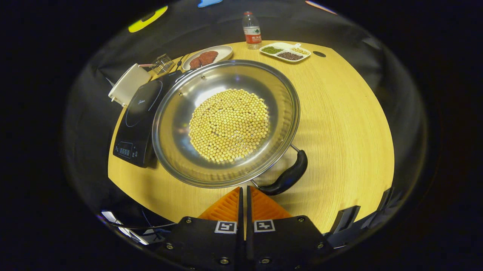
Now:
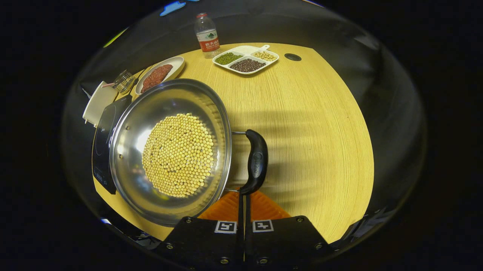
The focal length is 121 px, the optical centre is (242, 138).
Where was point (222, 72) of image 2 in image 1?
[270, 59]
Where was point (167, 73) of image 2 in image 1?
[215, 58]
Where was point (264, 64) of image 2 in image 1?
[302, 56]
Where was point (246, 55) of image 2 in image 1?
[286, 49]
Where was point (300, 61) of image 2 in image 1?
[326, 57]
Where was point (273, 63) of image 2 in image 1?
[308, 57]
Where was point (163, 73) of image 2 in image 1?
[212, 57]
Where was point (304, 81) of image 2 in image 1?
[331, 71]
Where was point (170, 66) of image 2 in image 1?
[216, 52]
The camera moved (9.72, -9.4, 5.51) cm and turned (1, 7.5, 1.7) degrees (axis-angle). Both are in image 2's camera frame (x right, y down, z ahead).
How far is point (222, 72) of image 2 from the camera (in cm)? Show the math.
Same point in image 1: (270, 59)
Lens distortion: too large to triangulate
Estimated depth ~ 27.0 cm
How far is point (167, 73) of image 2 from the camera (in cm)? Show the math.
Same point in image 1: (215, 58)
Lens distortion: too large to triangulate
Estimated depth ~ 30.2 cm
